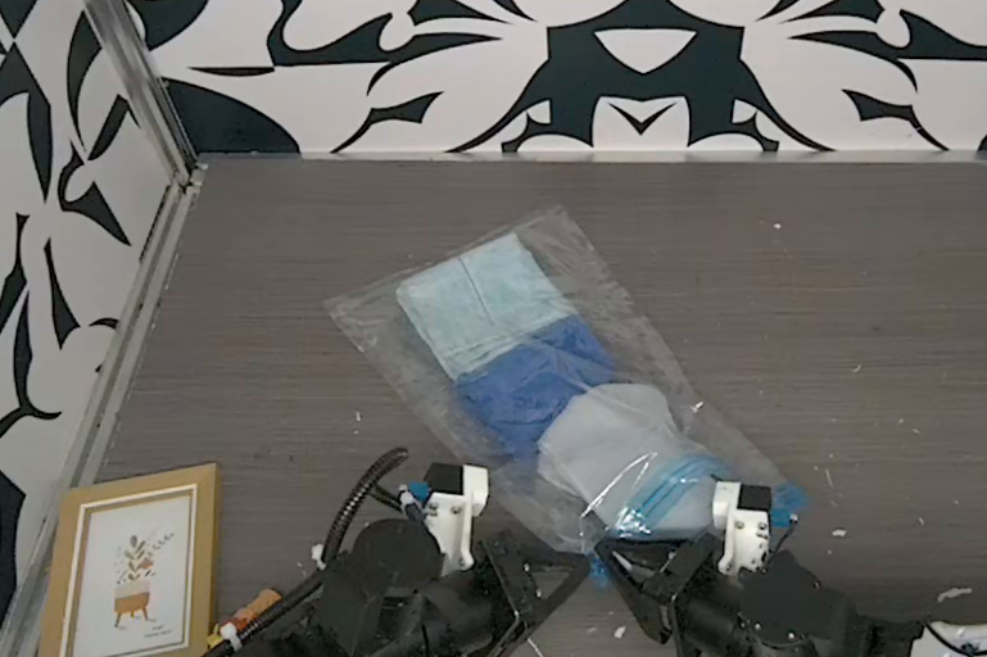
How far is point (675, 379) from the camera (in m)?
1.019
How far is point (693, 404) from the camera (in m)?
0.976
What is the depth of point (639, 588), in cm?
74.1
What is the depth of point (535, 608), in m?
0.709
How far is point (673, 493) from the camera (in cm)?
78.8
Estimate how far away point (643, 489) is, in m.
0.801
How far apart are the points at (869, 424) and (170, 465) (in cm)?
70.0
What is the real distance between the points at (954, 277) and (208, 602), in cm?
84.9
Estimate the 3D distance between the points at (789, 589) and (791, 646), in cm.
3.4
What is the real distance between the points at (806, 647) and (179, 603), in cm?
56.4
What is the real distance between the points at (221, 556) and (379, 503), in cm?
25.7
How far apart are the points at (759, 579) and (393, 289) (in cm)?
56.9
